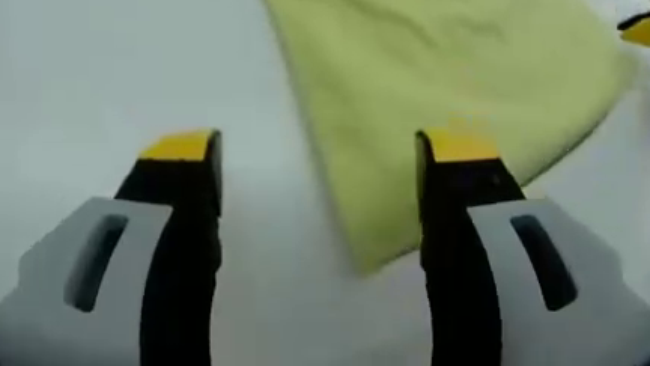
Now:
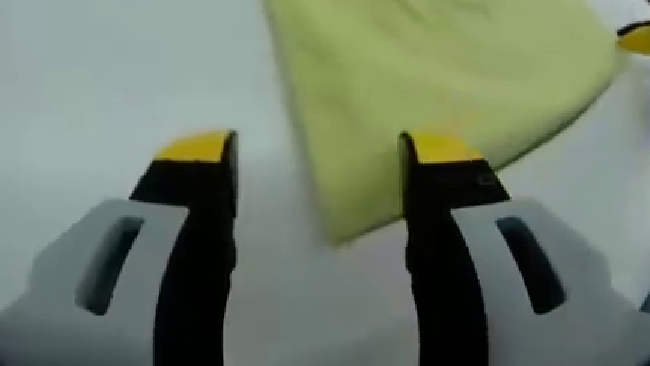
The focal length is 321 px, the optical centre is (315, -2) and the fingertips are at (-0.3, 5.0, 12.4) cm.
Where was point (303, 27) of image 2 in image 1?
[315, 56]
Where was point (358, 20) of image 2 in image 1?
[371, 48]
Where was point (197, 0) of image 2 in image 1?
[209, 34]
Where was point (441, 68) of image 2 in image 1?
[455, 94]
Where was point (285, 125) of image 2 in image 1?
[304, 157]
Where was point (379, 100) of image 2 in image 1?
[395, 128]
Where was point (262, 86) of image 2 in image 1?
[277, 114]
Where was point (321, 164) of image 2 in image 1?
[342, 195]
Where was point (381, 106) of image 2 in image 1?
[397, 134]
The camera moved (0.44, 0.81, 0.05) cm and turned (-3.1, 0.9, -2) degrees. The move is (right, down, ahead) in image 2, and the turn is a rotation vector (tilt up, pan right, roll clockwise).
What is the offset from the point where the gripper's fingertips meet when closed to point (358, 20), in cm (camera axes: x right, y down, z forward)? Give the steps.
In image 1: (371, 48)
Lens distortion: too large to triangulate
Depth by eye ≈ 19.8 cm
Right of the camera = (x − centre x) × depth ÷ focal length = (358 − 315) × 19.8 ÷ 321 = 2.7 cm
Down from the camera = (y − centre y) × depth ÷ focal length = (20 − (-2)) × 19.8 ÷ 321 = 1.4 cm
Offset = (right, down, depth) − fingertips = (2.7, 1.4, 19.8) − (-0.3, 5.0, 12.4) = (3.0, -3.6, 7.4) cm
Would closing now pinch that exact spot? no
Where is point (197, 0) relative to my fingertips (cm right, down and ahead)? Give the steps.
In image 1: (209, 34)
Lens distortion: small
With the camera's turn undone = (209, 34) rotated by (3.1, -0.9, 2) degrees = (203, 13)
Parallax in y = 13 − 0 = 13 px
Pixels from centre = 13 − (-2) = 15 px
Depth = (focal length × move down − pixels from centre × move ahead) ÷ parallax = (321 × 0.81 − 15 × 0.05) ÷ 13 = (260.01 − 0.75) ÷ 13 = 259.26 ÷ 13 = 19.9 cm
Right of the camera ≈ -7.7 cm
Down from the camera ≈ 0.2 cm
Offset = (right, down, depth) − fingertips = (-7.7, 0.2, 19.9) − (-0.3, 5.0, 12.4) = (-7.4, -4.8, 7.5) cm
Would closing now pinch that exact spot? no
